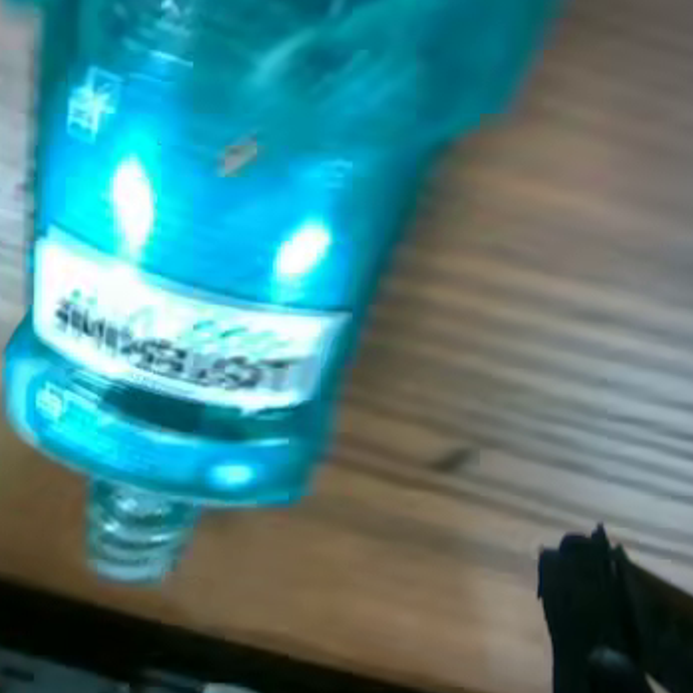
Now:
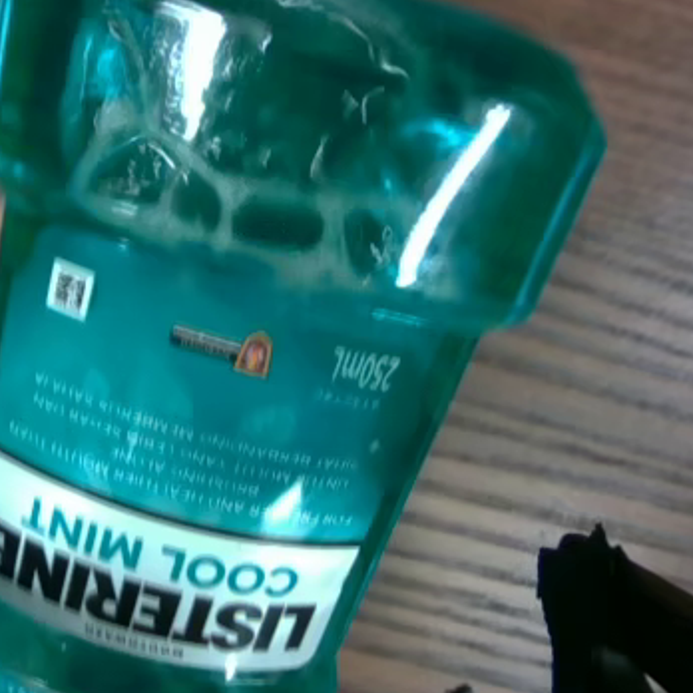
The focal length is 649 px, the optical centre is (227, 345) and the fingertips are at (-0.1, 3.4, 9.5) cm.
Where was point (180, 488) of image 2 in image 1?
[188, 264]
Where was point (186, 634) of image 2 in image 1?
[198, 376]
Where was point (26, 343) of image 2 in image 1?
[62, 154]
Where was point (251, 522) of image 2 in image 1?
[251, 290]
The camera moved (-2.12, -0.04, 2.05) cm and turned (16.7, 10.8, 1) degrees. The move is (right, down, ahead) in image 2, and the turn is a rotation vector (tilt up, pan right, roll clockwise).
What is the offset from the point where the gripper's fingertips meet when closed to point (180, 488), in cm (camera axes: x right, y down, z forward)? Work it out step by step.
In image 1: (188, 264)
Lens distortion: small
Without the rotation = (188, 264) rotated by (-16.7, -10.8, -1) degrees = (61, 457)
Shift in x = 61 - 180 = -119 px
Pixels from centre = 61 - 227 = -166 px
Depth = (focal length * move right - pixels from centre * move ahead) / shift = (649 * (-2.12) - (-166) * 2.05) / (-119) = (-1375.88 - (-340.3)) / (-119) = -1035.58 / (-119) = 8.7 cm
Right of the camera = (x - centre x) * depth / focal length = (180 - 227) * 8.7 / 649 = -0.6 cm
Down from the camera = (y - centre y) * depth / focal length = (488 - 345) * 8.7 / 649 = 1.9 cm
From the fingertips = (right, down, depth) - fingertips = (-0.6, 1.9, 8.7) - (-0.1, 3.4, 9.5) = (-0.5, -1.5, -0.8) cm
Would the fingertips close on that exact spot? maybe
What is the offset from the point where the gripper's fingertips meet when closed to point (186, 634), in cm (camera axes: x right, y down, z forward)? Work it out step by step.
In image 1: (198, 376)
Lens distortion: small
Without the rotation = (198, 376) rotated by (-16.7, -10.8, -1) degrees = (69, 580)
Shift in x = 69 - 186 = -117 px
Pixels from centre = 69 - 227 = -158 px
Depth = (focal length * move right - pixels from centre * move ahead) / shift = (649 * (-2.12) - (-158) * 2.05) / (-117) = (-1375.88 - (-323.9)) / (-117) = -1051.98 / (-117) = 9.0 cm
Right of the camera = (x - centre x) * depth / focal length = (186 - 227) * 9.0 / 649 = -0.6 cm
Down from the camera = (y - centre y) * depth / focal length = (634 - 345) * 9.0 / 649 = 4.0 cm
From the fingertips = (right, down, depth) - fingertips = (-0.6, 4.0, 9.0) - (-0.1, 3.4, 9.5) = (-0.5, 0.6, -0.5) cm
Would the fingertips close on that exact spot? yes
